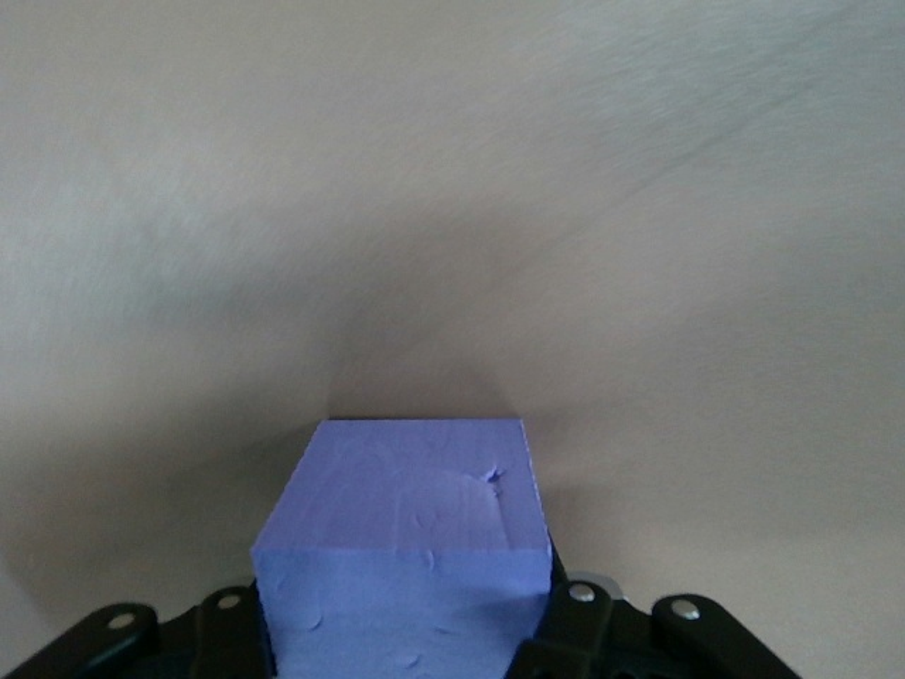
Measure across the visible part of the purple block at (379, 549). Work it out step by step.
Real size ≈ 5.7 cm
Opposite edges: (252, 549), (550, 549)
Size in the image = 550 − 252 = 298 px
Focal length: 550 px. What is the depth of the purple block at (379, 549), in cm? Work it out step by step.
Distance = focal length × real size / size in the image = 550 × 5.7 / 298 = 10.5 cm
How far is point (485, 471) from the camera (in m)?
0.130
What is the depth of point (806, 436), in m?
0.156
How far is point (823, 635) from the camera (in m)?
0.176
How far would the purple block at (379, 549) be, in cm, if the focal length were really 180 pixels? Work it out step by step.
Distance = focal length × real size / size in the image = 180 × 5.7 / 298 = 3.4 cm
